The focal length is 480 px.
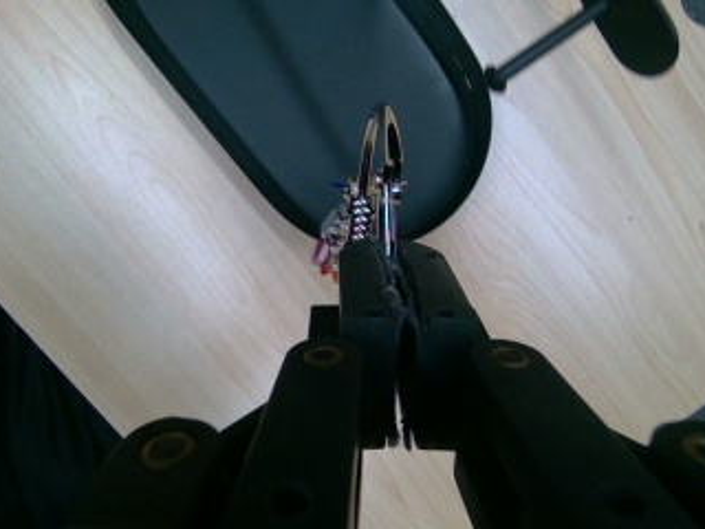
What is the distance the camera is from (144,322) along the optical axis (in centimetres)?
33.5

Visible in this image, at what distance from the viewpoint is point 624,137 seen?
1.097ft

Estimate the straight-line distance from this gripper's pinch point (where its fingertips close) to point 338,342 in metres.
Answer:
0.036

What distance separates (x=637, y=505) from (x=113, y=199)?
1.111ft

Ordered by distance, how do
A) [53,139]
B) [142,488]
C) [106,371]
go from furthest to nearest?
[106,371]
[53,139]
[142,488]

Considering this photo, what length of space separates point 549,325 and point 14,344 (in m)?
0.406

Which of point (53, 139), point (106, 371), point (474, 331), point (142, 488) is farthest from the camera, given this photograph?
point (106, 371)

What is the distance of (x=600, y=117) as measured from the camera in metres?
0.331

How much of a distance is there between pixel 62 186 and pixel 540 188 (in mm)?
327

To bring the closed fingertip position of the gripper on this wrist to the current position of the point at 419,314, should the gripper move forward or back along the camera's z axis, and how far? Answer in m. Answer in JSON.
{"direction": "back", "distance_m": 0.028}

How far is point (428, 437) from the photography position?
0.084 metres

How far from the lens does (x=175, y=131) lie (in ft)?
1.033

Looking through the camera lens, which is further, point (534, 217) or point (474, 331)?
point (534, 217)

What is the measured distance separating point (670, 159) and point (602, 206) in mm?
57

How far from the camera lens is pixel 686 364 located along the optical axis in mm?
366

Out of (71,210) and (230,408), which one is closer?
(71,210)

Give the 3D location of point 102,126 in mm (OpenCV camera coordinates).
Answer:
(-165, -91, 312)

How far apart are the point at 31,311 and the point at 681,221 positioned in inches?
18.36

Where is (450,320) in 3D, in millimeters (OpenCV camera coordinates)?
(16, 9, 80)

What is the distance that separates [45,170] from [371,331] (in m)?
0.321

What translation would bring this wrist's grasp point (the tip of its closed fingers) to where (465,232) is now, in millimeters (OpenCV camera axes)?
(72, -29, 226)

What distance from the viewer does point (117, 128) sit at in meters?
0.313

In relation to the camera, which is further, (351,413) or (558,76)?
(558,76)

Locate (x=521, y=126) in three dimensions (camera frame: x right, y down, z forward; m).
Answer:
(0.116, -0.094, 0.329)

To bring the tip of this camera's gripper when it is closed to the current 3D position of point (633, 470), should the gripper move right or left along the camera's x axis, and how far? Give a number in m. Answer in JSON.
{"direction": "right", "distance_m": 0.023}

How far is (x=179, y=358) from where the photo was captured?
1.118 ft

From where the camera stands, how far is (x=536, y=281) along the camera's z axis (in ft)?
1.140
